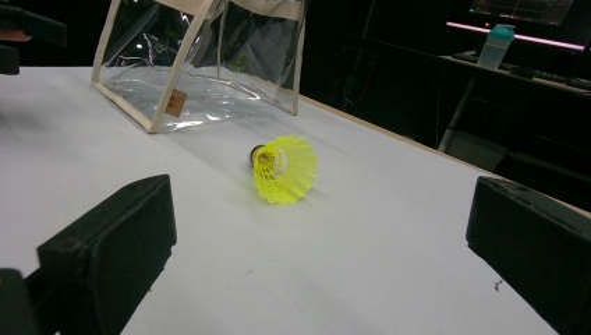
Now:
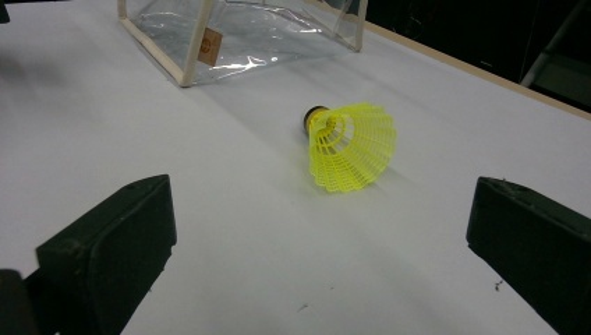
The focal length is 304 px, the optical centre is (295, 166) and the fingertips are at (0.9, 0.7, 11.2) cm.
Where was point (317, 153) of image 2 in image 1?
[260, 178]
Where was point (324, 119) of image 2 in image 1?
[264, 153]
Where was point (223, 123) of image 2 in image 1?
[185, 158]
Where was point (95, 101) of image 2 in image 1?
[73, 141]
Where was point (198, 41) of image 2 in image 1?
[167, 97]
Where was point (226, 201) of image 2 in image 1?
[189, 210]
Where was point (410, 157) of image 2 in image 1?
[333, 183]
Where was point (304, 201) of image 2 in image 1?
[250, 210]
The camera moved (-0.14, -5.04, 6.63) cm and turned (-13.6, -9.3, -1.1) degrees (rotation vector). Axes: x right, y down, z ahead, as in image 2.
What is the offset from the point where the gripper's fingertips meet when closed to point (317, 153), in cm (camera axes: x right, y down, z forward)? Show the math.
Same point in image 1: (260, 178)
Lens distortion: small
Without the rotation = (260, 178) rotated by (13.6, 9.3, 1.1) degrees = (310, 105)
Shift in y = 105 − 153 = -48 px
Pixels from centre = 105 − 166 = -61 px
Depth = (focal length × move down − pixels from centre × move ahead) / shift = (304 × (-5.04) − (-61) × 6.63) / (-48) = (-1532.16 − (-404.43)) / (-48) = -1127.73 / (-48) = 23.5 cm
Right of the camera = (x − centre x) × depth / focal length = (317 − 295) × 23.5 / 304 = 1.7 cm
Down from the camera = (y − centre y) × depth / focal length = (153 − 166) × 23.5 / 304 = -1.0 cm
Offset = (right, down, depth) − fingertips = (1.7, -1.0, 23.5) − (0.9, 0.7, 11.2) = (0.8, -1.7, 12.3) cm
If I closed now, would that point be between the fingertips? no
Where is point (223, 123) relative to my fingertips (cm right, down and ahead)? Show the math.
Same point in image 1: (185, 158)
Lens distortion: small
Without the rotation = (185, 158) rotated by (13.6, 9.3, 1.1) degrees = (236, 84)
Shift in y = 84 − 123 = -39 px
Pixels from centre = 84 − 166 = -82 px
Depth = (focal length × move down − pixels from centre × move ahead) / shift = (304 × (-5.04) − (-82) × 6.63) / (-39) = (-1532.16 − (-543.66)) / (-39) = -988.5 / (-39) = 25.3 cm
Right of the camera = (x − centre x) × depth / focal length = (223 − 295) × 25.3 / 304 = -6.0 cm
Down from the camera = (y − centre y) × depth / focal length = (123 − 166) × 25.3 / 304 = -3.6 cm
Offset = (right, down, depth) − fingertips = (-6.0, -3.6, 25.3) − (0.9, 0.7, 11.2) = (-6.9, -4.3, 14.1) cm
If I closed now, would that point be between the fingertips? no
